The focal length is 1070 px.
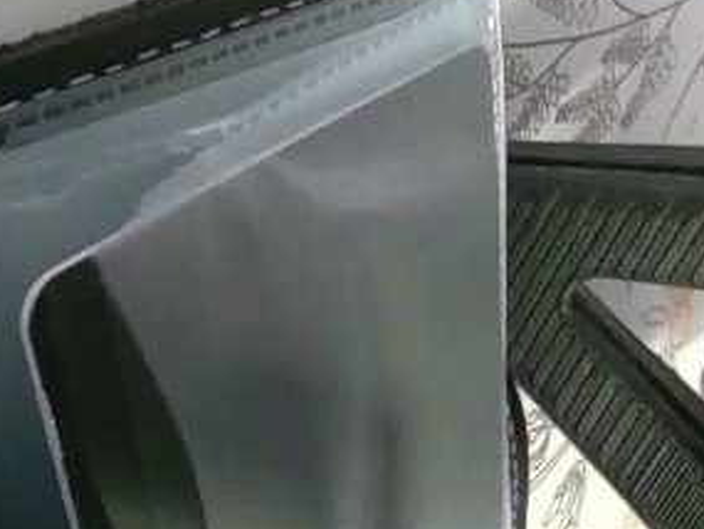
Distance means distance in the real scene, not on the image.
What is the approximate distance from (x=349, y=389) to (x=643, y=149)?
0.050 meters

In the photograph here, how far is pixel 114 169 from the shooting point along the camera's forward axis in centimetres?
7.6

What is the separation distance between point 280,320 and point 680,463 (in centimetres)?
5.5

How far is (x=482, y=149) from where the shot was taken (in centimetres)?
10.2

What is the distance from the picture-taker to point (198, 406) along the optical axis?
81 millimetres

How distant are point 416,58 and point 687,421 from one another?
2.19 inches

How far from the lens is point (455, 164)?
0.099 metres

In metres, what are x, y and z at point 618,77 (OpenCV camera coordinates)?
(0.039, -0.027, 0.157)

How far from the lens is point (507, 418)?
119 mm

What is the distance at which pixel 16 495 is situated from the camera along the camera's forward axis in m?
0.077

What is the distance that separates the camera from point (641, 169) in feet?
0.390

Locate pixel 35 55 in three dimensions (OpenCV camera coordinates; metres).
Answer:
(-0.023, -0.015, 0.078)

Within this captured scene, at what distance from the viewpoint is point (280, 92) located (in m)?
0.083

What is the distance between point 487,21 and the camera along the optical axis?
9.7 cm

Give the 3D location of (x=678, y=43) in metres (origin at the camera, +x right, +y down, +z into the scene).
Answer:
(0.051, -0.035, 0.170)
